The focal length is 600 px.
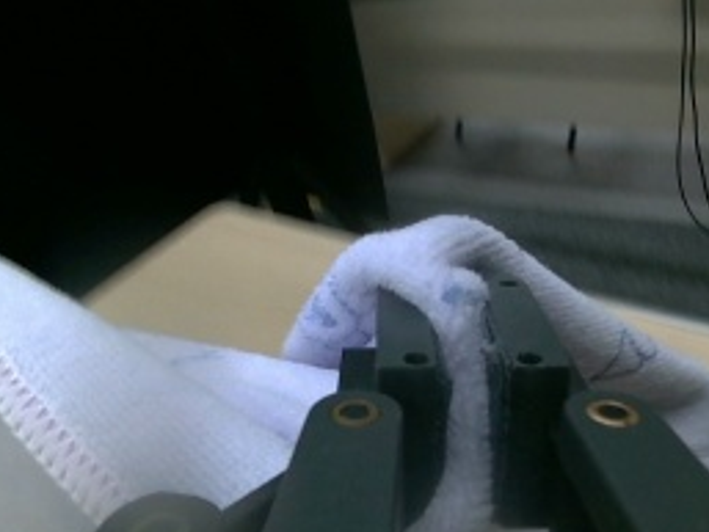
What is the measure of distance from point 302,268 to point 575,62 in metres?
1.052

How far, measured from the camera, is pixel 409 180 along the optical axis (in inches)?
74.64

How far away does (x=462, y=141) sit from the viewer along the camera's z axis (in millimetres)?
1994

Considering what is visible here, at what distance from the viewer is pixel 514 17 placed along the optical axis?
1349 mm

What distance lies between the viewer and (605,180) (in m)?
1.635

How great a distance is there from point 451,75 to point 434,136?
0.552 metres

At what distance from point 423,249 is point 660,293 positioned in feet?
4.393

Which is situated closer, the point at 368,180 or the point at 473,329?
the point at 473,329

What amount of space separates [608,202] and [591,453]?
165.1 cm

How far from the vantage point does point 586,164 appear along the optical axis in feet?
5.647

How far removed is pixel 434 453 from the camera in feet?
0.270

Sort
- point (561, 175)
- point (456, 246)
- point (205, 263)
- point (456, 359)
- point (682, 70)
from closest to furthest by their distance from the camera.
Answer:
point (456, 359), point (456, 246), point (205, 263), point (682, 70), point (561, 175)

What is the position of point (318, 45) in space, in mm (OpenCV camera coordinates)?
(-73, -466, 1284)

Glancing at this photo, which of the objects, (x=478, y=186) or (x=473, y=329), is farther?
(x=478, y=186)

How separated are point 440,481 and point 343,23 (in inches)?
52.97

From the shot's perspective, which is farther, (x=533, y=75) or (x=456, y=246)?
(x=533, y=75)

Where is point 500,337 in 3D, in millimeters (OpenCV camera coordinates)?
(21, 10, 84)

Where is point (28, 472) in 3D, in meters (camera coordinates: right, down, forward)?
(-0.063, 0.040, 0.119)

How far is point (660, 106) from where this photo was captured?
1.281 m

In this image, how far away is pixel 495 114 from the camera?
4.982 feet

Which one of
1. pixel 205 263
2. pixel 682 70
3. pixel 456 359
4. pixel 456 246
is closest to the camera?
pixel 456 359

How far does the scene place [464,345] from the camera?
0.301 ft
